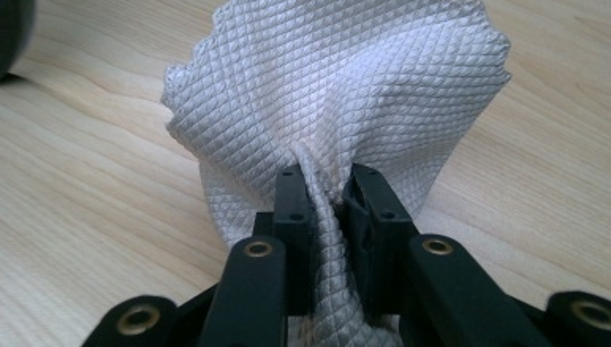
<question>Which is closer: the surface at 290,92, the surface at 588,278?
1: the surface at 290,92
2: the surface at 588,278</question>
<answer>1</answer>
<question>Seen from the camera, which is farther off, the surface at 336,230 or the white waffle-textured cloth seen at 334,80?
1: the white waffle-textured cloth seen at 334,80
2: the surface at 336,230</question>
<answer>1</answer>
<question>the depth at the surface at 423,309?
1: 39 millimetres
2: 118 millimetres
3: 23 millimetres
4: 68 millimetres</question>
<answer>4</answer>
